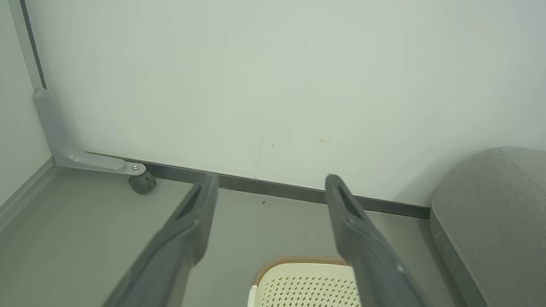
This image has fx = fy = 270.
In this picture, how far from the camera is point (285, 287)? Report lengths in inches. The z-distance from the camera to point (285, 287) is 18.9 in.
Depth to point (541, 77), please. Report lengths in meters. The camera sees point (541, 77) at a depth of 0.562 m.
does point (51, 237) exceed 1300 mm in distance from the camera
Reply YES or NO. NO
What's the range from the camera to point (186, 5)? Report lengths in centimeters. Point (186, 5) lies at roughly 50.6 cm from the camera.
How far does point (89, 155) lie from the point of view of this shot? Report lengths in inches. In this image, the depth of point (89, 155) is roughly 25.4 in.
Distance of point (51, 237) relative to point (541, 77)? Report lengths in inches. Measured in 3D, the distance from point (541, 77) to point (51, 237) is 43.2 in.
